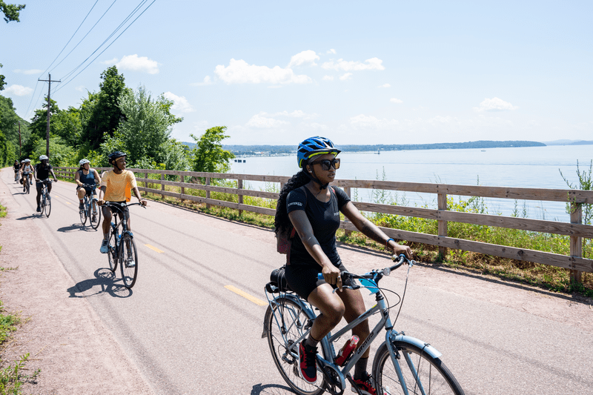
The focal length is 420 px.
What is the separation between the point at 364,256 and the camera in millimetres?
8125

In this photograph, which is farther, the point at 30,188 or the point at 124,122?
the point at 124,122

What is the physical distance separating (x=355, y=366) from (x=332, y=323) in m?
0.38

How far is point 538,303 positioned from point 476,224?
2044 millimetres

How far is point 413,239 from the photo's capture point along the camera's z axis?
8.14m

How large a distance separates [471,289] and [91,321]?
5.15 metres

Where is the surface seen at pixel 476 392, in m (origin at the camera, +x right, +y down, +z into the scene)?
(1.43, 1.55, 3.31)

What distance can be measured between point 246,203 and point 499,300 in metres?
10.6

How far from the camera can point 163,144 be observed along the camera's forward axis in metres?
40.9

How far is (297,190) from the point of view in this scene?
9.45ft

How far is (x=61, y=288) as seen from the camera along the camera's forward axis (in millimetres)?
6246

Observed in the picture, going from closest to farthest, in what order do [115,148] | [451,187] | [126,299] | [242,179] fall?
[126,299] < [451,187] < [242,179] < [115,148]

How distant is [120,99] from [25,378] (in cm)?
4323

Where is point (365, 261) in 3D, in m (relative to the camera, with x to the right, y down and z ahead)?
(1.29, 1.19, 7.76)

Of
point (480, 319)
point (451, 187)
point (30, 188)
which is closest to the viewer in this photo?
point (480, 319)

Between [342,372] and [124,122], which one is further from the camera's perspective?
[124,122]

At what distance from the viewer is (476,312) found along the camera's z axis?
5.12 m

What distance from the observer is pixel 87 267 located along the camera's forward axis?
7.53m

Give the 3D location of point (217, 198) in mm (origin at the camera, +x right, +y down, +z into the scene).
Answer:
(-3130, 29, 16484)

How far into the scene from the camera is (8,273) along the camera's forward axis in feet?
23.4

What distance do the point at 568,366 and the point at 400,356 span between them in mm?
2221

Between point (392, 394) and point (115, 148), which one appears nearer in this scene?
point (392, 394)

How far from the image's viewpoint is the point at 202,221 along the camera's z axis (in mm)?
13273
